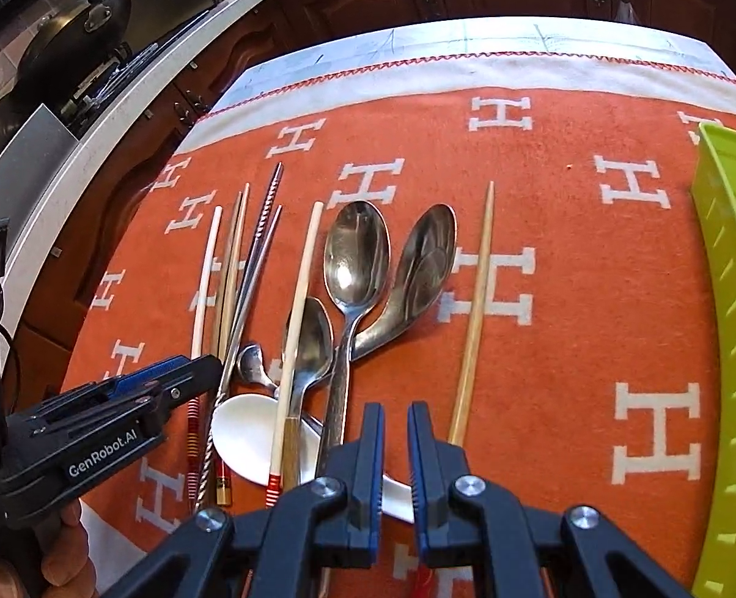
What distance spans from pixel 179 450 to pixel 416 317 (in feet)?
0.530

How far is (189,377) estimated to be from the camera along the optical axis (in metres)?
0.171

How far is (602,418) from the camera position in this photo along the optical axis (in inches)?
5.11

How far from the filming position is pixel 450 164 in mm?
228

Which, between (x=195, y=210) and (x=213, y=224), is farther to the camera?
(x=195, y=210)

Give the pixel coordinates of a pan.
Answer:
(69, 35)

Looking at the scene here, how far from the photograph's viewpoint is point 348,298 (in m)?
0.191

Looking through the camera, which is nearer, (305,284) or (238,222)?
(305,284)

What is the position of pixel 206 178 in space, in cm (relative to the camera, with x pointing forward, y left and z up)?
(32.9, 15.9, 11.8)

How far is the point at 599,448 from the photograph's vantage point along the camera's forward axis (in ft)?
0.409

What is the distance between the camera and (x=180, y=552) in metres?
0.052

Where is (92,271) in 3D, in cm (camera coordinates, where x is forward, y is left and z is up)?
(38.1, 35.3, 3.9)

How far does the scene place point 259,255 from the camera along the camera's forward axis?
24.1 cm

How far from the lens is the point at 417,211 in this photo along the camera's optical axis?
8.53 inches

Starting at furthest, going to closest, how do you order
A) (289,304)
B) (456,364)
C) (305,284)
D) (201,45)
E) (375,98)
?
(201,45), (375,98), (289,304), (305,284), (456,364)

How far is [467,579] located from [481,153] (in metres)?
0.239

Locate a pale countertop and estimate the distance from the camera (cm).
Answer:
(162, 63), 41.0 cm

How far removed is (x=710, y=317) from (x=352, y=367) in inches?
7.36

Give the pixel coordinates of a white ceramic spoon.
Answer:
(246, 432)

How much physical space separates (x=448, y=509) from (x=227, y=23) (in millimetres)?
757

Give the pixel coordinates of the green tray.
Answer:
(722,237)

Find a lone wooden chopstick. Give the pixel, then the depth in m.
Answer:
[475,316], 0.173 m
